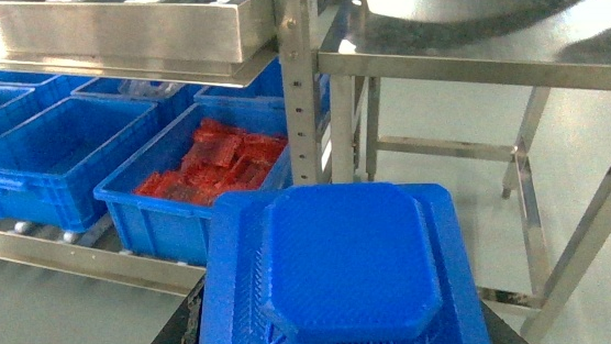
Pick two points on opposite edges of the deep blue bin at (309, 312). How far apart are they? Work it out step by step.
Physical size ~ 4.5 cm
Endpoints: (202, 312), (480, 312)
Size in pixels = 480 - 202 = 278 px
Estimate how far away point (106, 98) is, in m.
1.33
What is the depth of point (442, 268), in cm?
7.3
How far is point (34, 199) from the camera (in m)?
1.03
